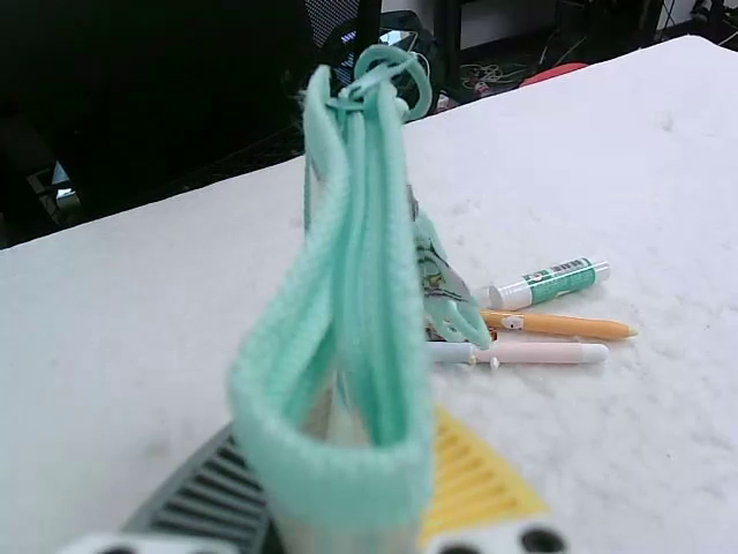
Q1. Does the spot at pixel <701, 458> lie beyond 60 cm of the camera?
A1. no

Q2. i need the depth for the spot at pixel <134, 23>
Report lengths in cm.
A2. 57.2

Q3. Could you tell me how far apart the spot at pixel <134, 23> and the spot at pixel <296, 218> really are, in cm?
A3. 32.5

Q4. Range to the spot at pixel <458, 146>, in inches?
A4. 20.0

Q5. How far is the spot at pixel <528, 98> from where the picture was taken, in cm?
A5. 56.5

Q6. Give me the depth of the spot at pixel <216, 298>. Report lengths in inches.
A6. 15.1

